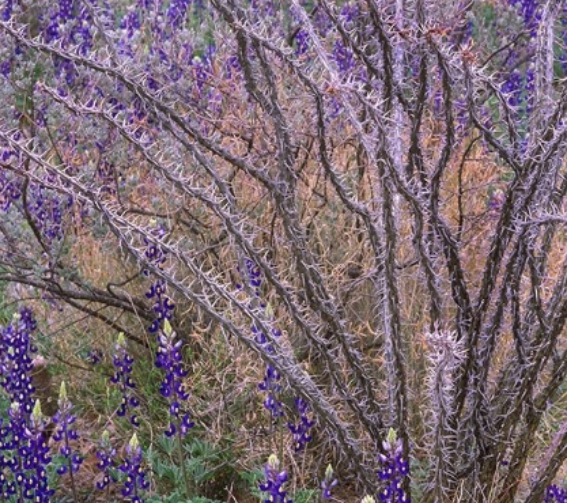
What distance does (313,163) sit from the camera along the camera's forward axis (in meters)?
4.65

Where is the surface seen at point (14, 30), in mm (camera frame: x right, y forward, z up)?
(-640, 3263, 525)

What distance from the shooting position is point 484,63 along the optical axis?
4.92 meters

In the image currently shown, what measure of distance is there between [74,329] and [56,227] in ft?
1.20

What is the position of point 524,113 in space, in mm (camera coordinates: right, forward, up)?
(1105, 6243, 633)

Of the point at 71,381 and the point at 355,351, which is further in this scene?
the point at 71,381

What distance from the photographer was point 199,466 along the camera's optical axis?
406cm

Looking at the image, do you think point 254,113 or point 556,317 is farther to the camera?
point 254,113

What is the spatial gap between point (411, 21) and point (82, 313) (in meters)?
1.71

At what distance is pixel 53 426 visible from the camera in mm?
4534

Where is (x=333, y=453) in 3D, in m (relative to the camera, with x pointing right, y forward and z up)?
(0.14, 3.79, -0.55)

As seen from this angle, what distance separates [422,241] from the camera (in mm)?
3309

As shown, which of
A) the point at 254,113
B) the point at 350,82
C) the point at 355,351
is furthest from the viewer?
the point at 254,113

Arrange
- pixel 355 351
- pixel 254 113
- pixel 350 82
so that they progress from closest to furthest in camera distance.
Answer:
pixel 350 82 → pixel 355 351 → pixel 254 113

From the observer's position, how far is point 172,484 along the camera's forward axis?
4122mm

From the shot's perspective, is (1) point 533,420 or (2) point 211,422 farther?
(2) point 211,422

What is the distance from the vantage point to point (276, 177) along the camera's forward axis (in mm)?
4056

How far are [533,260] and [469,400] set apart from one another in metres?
0.44

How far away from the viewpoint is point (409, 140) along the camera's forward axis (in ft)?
12.3

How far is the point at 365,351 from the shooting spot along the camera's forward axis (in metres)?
4.29

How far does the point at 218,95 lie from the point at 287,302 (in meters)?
1.76

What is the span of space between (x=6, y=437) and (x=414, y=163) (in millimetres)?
1383

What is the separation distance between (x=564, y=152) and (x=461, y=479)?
0.88 m
